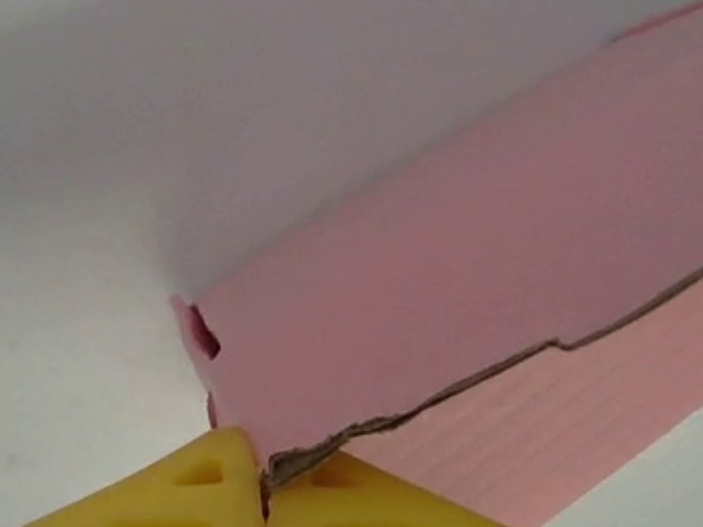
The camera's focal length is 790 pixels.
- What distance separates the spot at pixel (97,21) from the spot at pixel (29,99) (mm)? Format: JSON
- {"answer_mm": 28}
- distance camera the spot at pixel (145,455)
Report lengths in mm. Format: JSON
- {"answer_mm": 220}
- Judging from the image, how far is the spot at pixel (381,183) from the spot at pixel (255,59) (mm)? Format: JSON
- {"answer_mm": 50}
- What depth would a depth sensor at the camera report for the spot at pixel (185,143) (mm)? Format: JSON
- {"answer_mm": 212}
